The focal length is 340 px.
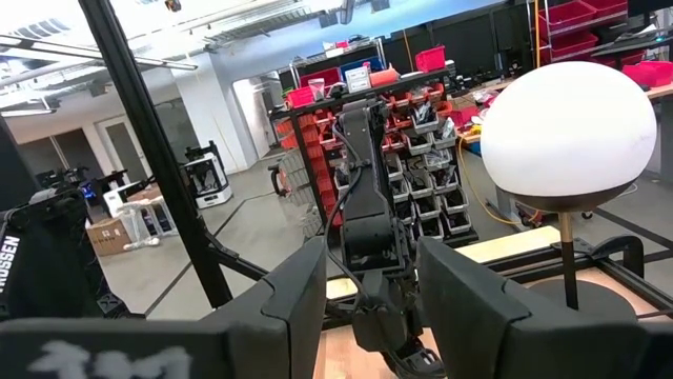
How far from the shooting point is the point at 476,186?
3261 millimetres

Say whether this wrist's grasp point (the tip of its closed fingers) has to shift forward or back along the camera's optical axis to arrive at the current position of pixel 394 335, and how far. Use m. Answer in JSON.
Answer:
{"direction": "forward", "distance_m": 0.273}

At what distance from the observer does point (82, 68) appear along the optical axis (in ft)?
15.71

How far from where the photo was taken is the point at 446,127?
2088 millimetres

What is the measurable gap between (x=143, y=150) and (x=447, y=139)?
1839 millimetres

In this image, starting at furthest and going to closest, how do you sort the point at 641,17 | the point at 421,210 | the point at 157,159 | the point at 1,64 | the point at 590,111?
the point at 1,64 > the point at 641,17 > the point at 421,210 > the point at 157,159 > the point at 590,111

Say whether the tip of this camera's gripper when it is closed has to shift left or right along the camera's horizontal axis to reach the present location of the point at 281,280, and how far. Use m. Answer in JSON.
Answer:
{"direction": "left", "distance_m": 0.023}

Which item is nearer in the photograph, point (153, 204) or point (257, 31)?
point (153, 204)

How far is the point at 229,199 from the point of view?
213.29 inches

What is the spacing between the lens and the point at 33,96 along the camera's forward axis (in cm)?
481.5

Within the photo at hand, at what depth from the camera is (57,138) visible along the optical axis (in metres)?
4.98

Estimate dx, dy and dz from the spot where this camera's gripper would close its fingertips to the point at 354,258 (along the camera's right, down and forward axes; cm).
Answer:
(1.1, 6.6, 32.4)

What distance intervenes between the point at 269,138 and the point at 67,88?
2.96m

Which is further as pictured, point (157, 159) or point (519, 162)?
point (157, 159)

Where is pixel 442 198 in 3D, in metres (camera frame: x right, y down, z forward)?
(0.699, 0.045, 2.278)

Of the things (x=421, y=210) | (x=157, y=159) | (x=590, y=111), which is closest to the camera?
(x=590, y=111)

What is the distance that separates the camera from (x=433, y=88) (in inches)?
82.25

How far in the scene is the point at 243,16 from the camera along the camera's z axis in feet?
16.57

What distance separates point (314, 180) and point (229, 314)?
2573 millimetres

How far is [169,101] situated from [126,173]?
1.29m

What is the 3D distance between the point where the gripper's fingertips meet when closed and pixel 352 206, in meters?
0.34

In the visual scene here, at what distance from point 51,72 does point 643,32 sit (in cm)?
700.4

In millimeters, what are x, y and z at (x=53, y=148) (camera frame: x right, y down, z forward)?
(-4195, -630, 4959)

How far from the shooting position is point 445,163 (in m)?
2.18

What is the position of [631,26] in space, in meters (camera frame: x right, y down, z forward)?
(3.064, -1.720, 3.523)

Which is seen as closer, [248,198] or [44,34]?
[44,34]

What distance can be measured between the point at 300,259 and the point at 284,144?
2.75 metres
